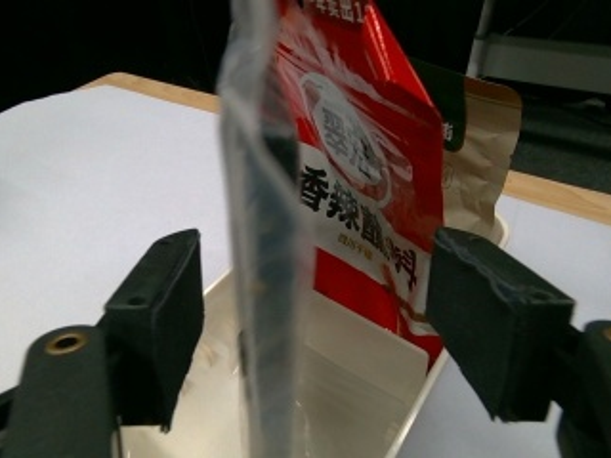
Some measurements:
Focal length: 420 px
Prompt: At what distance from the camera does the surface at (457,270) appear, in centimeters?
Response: 8.8

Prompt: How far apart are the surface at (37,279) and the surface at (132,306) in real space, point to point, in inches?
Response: 13.7

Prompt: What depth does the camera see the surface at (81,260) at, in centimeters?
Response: 35.9

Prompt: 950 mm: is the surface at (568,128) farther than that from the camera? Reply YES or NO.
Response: YES

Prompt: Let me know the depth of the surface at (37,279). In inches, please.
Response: 13.5

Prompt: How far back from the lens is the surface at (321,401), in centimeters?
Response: 25.7

